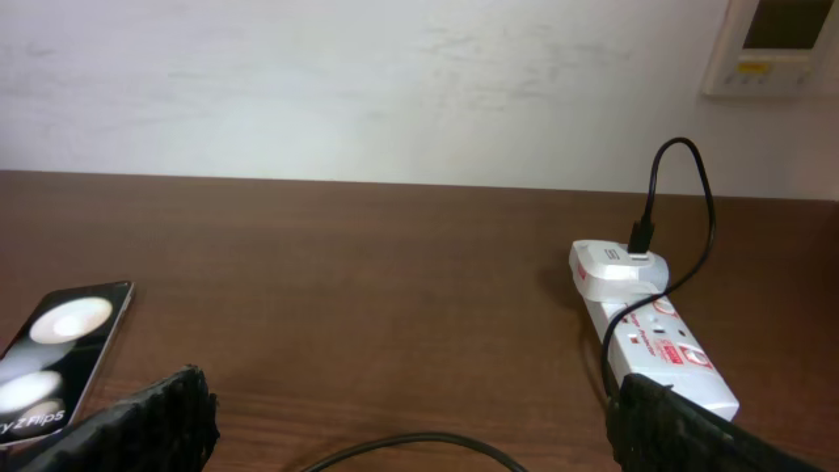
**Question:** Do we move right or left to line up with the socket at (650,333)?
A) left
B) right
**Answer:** B

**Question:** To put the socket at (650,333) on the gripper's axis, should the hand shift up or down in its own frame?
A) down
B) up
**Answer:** A

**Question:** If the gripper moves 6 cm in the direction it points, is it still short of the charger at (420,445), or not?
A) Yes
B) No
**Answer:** A

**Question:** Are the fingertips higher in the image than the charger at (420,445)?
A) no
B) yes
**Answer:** B

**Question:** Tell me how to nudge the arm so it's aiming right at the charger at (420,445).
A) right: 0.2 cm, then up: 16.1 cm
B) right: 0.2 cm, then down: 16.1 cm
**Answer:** B

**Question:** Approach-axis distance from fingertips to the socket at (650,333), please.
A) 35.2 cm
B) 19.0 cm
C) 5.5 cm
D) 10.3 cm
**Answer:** B

